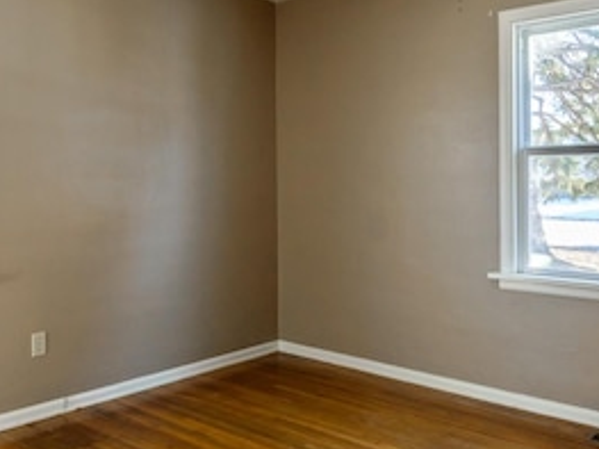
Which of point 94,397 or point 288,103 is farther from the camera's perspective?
point 288,103

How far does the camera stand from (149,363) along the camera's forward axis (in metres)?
4.09

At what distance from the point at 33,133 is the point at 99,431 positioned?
157 centimetres

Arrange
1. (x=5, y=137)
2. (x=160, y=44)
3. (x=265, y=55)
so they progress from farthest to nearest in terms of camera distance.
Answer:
(x=265, y=55) > (x=160, y=44) > (x=5, y=137)

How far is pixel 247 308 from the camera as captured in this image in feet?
15.5

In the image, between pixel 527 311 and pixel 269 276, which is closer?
pixel 527 311

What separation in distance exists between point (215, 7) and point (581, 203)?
2.61 meters

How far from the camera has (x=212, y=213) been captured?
4460 millimetres

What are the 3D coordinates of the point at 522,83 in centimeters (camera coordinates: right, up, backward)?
(124, 79, -366)

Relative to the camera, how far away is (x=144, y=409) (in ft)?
12.2

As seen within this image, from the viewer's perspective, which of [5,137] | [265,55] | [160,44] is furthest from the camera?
[265,55]

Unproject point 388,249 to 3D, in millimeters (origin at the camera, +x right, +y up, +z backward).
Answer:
(568, -149, -4292)

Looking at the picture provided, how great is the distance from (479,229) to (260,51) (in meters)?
2.04

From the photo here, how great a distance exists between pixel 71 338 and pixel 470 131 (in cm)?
254

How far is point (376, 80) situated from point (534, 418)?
218cm

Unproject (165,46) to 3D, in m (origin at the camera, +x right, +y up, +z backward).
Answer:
(-0.84, 1.12, -4.08)

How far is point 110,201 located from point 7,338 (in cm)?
92

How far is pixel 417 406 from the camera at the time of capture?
379 cm

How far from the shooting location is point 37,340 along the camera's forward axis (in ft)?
11.6

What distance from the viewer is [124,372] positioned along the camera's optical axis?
156 inches

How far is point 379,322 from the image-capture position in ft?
14.3

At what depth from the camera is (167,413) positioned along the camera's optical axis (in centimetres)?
366
